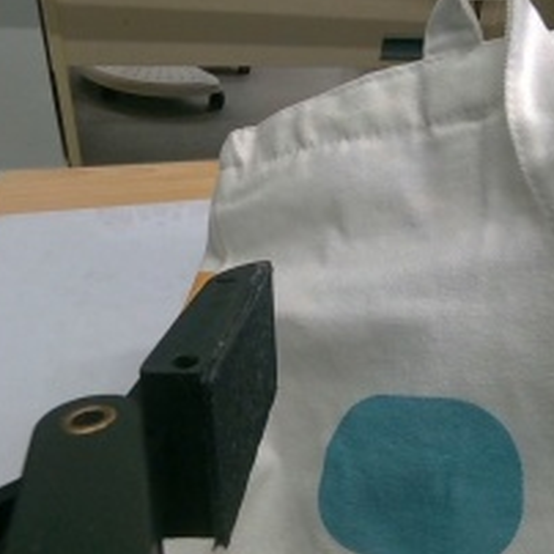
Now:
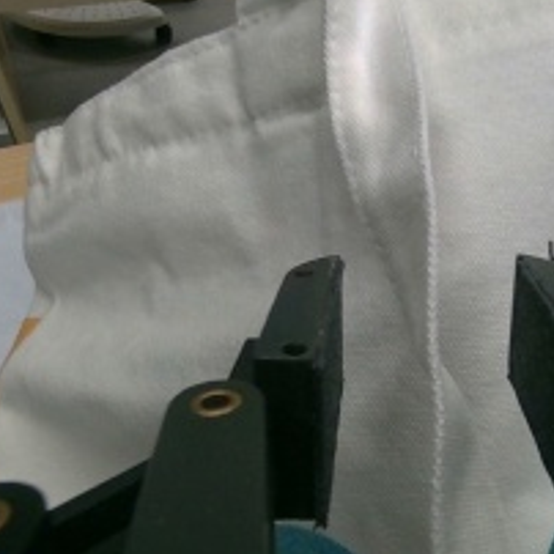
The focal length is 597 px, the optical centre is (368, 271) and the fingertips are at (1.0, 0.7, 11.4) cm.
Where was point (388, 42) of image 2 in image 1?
[547, 75]
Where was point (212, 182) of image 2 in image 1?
[392, 166]
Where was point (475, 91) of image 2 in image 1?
out of view
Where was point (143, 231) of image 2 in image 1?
[328, 200]
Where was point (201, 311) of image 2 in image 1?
[372, 261]
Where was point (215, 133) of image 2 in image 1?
[397, 132]
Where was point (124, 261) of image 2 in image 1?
[303, 225]
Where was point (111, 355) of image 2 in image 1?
[294, 291]
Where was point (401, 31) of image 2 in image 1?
out of view
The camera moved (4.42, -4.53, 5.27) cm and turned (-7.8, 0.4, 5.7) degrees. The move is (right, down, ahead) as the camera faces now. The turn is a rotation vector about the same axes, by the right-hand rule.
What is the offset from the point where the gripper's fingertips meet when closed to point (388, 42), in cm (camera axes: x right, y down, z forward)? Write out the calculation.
Same point in image 1: (547, 75)
Lens distortion: small
Corrected for the turn = (547, 75) rotated by (7.8, -0.4, -5.7) degrees = (527, -37)
Disparity in x = 527 - 388 = 139 px
Pixels from centre = 527 - 368 = 159 px
Depth = (focal length · move right - pixels from centre · move ahead) / disparity = (597 · 4.42 - 159 · 5.27) / 139 = (2638.74 - 837.93) / 139 = 1800.81 / 139 = 13.0 cm
Right of the camera = (x - centre x) · depth / focal length = (388 - 368) · 13.0 / 597 = 0.4 cm
Down from the camera = (y - centre y) · depth / focal length = (42 - 271) · 13.0 / 597 = -5.0 cm
From the fingertips = (right, down, depth) - fingertips = (0.4, -5.0, 13.0) - (1.0, 0.7, 11.4) = (-0.6, -5.7, 1.6) cm
Between the fingers? no
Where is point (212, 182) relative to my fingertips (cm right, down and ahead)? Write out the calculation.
Same point in image 1: (392, 166)
Lens distortion: small
Corrected for the turn = (392, 166) rotated by (7.8, -0.4, -5.7) degrees = (374, 78)
Disparity in x = 374 - 212 = 162 px
Pixels from centre = 374 - 368 = 6 px
Depth = (focal length · move right - pixels from centre · move ahead) / disparity = (597 · 4.42 - 6 · 5.27) / 162 = (2638.74 - 31.62) / 162 = 2607.12 / 162 = 16.1 cm
Right of the camera = (x - centre x) · depth / focal length = (212 - 368) · 16.1 / 597 = -4.2 cm
Down from the camera = (y - centre y) · depth / focal length = (182 - 271) · 16.1 / 597 = -2.4 cm
From the fingertips = (right, down, depth) - fingertips = (-4.2, -2.4, 16.1) - (1.0, 0.7, 11.4) = (-5.2, -3.1, 4.7) cm
Between the fingers? no
